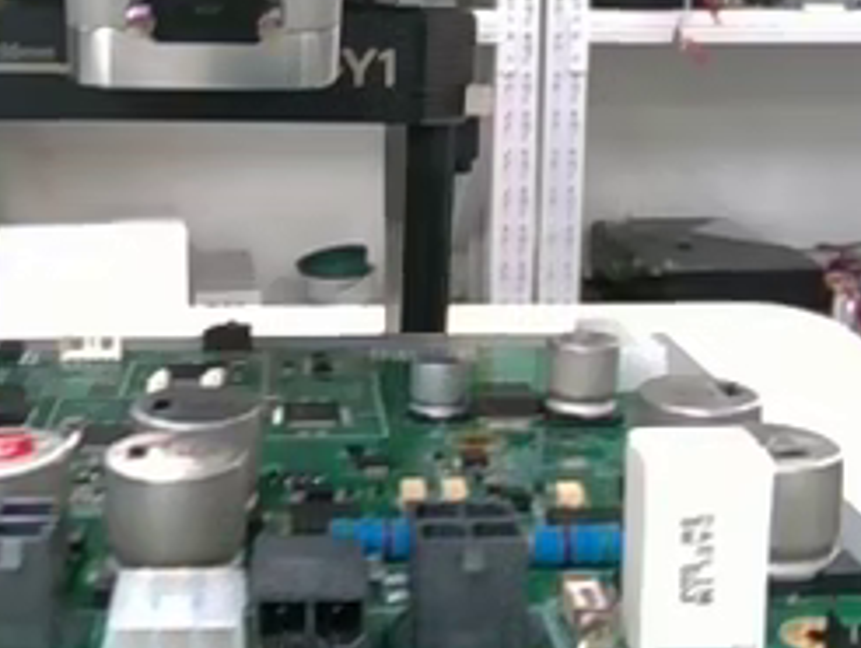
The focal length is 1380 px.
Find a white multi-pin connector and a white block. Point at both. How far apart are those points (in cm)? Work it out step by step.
White multi-pin connector: pixel (155, 632), depth ≈ 14.9 cm
White block: pixel (698, 523), depth ≈ 16.9 cm
Gap in the image plane ≈ 6.5 cm
Depth gap = 16.9 − 14.9 = 2.0 cm
Straight-line distance = √(gap in the image plane² + depth gap²) = √(6.5² + 2.0²) = 6.8 cm
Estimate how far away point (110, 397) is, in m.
0.253
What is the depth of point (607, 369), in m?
0.258
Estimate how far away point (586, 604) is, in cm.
17.7
